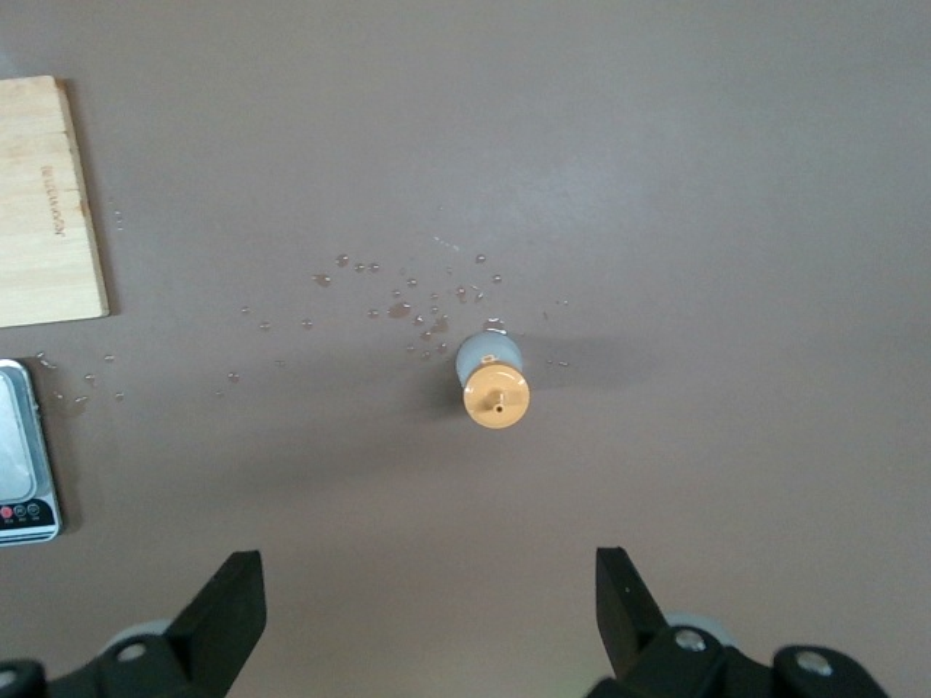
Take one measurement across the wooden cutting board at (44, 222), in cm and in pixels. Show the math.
Physical size ~ 23.8 cm
Opposite edges: (30, 79), (54, 320)
Apparent size = sqrt((54 - 30)**2 + (320 - 79)**2) = 242 px
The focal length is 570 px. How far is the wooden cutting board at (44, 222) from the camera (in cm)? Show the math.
Depth = focal length * physical size / apparent size = 570 * 23.8 / 242 = 56.1 cm
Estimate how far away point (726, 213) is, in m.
0.590
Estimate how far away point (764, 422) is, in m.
0.626
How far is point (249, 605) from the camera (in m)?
0.143
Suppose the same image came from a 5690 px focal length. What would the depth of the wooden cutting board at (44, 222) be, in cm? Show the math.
Depth = focal length * physical size / apparent size = 5690 * 23.8 / 242 = 559.6 cm
